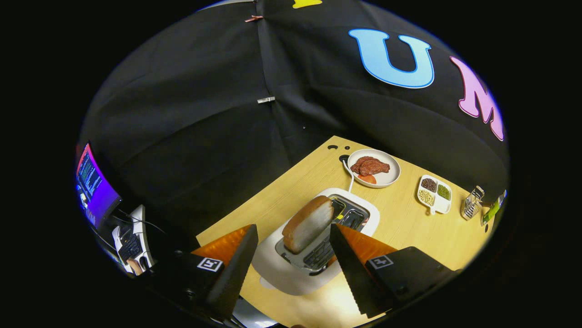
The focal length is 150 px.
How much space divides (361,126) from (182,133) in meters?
0.802

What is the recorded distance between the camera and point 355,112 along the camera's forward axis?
0.583 m

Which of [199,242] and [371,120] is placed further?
[371,120]

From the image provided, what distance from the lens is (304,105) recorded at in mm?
728

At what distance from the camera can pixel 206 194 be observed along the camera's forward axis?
68.4 centimetres

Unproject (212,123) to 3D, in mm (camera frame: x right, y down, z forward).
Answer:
(-381, -242, 573)

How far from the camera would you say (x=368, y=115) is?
1.805 feet

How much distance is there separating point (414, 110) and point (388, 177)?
1.060 feet

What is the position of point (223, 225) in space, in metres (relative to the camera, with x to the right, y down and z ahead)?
(-0.216, 0.188, 0.379)

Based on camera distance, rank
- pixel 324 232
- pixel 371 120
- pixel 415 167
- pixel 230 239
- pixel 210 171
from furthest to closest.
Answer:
pixel 210 171 > pixel 371 120 > pixel 415 167 > pixel 324 232 > pixel 230 239

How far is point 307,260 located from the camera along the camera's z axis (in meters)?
0.160

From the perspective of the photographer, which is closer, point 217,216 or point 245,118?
point 245,118

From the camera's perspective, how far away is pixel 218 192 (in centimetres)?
73.4

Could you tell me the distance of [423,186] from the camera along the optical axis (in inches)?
14.75

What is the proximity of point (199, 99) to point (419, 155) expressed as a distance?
0.993m

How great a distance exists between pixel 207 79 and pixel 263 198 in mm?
630

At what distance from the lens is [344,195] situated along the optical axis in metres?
0.238

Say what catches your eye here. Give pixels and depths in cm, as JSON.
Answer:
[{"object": "white toaster", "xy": [291, 273], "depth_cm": 14.8}]
